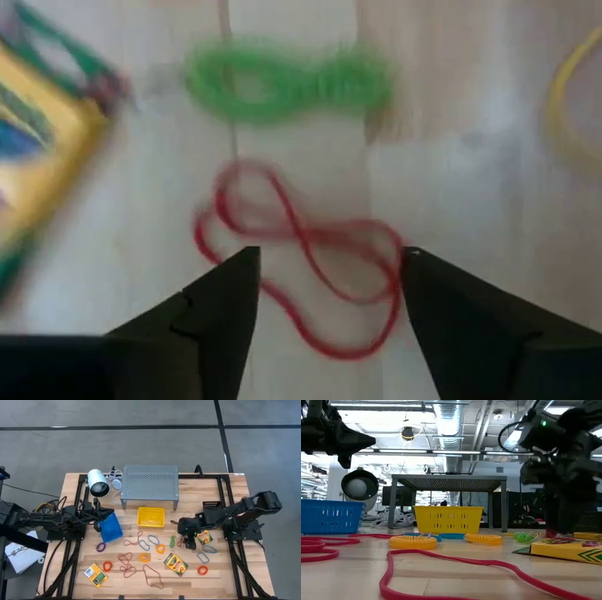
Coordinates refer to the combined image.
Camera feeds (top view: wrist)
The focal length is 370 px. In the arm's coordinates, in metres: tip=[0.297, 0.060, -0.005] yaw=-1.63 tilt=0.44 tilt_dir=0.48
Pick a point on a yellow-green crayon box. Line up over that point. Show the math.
Yellow-green crayon box: at (2, 161)
Spot straight below the gripper: (336, 256)
Gap right in the picture ≈ -0.122 m
Gap up in the picture ≈ 0.032 m
Picture right, in the arm's axes = (cos(yaw), sin(yaw)) = (cos(-1.63), sin(-1.63)) = (-0.059, -0.998)
Picture up, in the arm's axes = (-sin(yaw), cos(yaw)) = (0.998, -0.059)
Move = gap right × picture right + gap up × picture up = -0.122 × (-0.059, -0.998) + 0.032 × (0.998, -0.059) = (0.039, 0.120) m
Goal = tip + move = (0.297, 0.060) + (0.039, 0.120) = (0.336, 0.180) m
Length of the move = √(0.039² + 0.120²) = 0.126 m
Lined up to begin with (within 0.02 m)? 0.126 ≥ 0.02, so no
